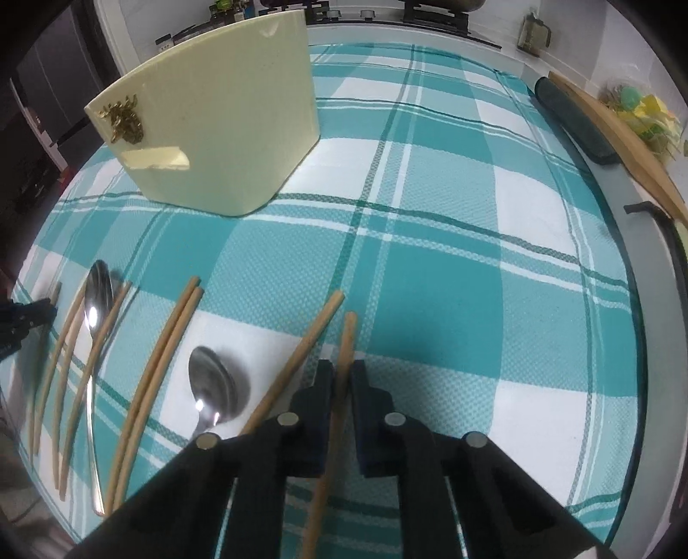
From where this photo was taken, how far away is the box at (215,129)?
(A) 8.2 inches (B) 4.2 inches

(B) 4.2 inches

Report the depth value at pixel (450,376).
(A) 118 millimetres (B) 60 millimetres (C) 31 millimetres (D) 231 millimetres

(A) 118 millimetres

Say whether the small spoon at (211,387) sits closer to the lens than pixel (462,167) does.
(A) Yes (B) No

(A) Yes

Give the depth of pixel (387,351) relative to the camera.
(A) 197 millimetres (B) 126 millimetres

(B) 126 millimetres

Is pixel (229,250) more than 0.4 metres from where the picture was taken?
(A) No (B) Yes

(A) No

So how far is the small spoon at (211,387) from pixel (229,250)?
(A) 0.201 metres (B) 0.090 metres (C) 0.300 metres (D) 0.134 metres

(B) 0.090 metres

